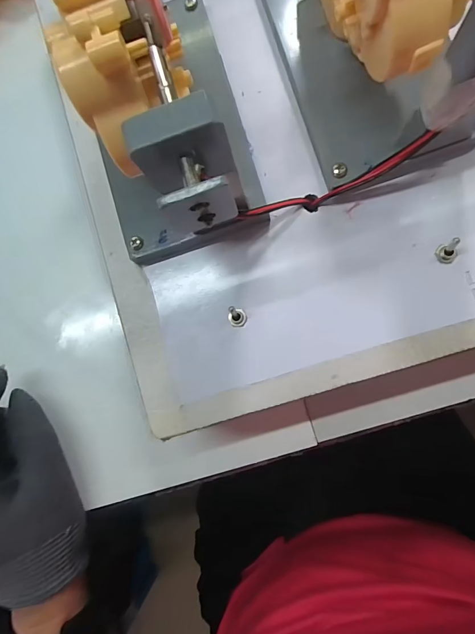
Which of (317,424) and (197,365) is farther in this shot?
(317,424)

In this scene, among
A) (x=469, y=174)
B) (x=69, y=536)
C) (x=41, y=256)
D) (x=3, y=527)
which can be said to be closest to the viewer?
(x=469, y=174)

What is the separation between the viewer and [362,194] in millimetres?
174

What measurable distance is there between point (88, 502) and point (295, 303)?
0.192 metres

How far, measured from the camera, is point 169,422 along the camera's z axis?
17.8 centimetres

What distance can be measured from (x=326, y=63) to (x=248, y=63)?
4.2 centimetres

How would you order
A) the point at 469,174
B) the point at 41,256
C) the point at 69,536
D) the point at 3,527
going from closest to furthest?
1. the point at 469,174
2. the point at 3,527
3. the point at 69,536
4. the point at 41,256

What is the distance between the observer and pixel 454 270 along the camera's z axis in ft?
0.547

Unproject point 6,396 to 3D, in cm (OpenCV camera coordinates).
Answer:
(-14.5, 5.0, 23.6)

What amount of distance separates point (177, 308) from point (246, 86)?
0.379ft

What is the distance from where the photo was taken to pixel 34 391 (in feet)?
0.829

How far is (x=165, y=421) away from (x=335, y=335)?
0.089 m

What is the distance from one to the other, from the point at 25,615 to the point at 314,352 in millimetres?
236

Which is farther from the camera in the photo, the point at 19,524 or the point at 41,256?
the point at 41,256

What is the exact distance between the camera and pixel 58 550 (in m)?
0.227

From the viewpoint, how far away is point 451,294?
0.166m

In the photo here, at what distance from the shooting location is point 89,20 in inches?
4.23

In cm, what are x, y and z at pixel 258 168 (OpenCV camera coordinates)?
(1.0, -7.2, 18.2)

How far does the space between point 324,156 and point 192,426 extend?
0.139 metres

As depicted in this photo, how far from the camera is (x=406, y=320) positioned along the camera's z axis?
0.167 metres

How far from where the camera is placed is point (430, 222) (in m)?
0.170

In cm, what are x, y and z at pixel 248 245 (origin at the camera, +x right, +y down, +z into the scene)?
(0.5, -3.4, 18.1)

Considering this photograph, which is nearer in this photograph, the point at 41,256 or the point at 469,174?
the point at 469,174
